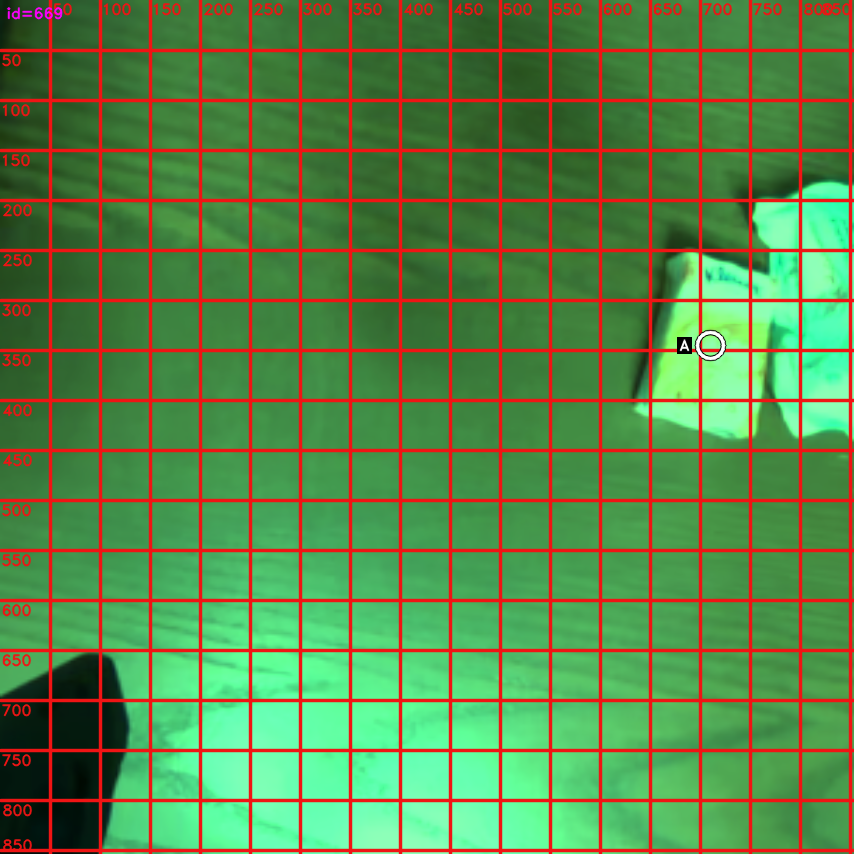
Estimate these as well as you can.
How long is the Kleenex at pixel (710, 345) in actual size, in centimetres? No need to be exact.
7
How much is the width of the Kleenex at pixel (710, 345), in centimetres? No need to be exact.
5
